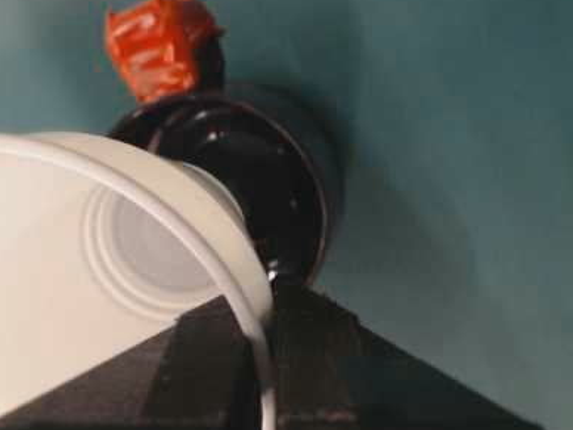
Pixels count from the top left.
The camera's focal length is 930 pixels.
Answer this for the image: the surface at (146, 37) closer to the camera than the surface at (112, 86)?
Yes.
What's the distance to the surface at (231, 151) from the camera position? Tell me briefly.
Somewhere near 11.9 in.
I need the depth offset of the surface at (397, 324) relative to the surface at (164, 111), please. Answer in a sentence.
It's 2.3 in deeper.
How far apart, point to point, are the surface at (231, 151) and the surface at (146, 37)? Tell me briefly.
Roughly 2.2 in.
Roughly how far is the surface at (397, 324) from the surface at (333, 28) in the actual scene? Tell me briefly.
approx 4.1 in
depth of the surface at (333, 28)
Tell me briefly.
12.4 in, roughly.
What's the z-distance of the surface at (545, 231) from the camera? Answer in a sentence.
I'd say 12.4 in.
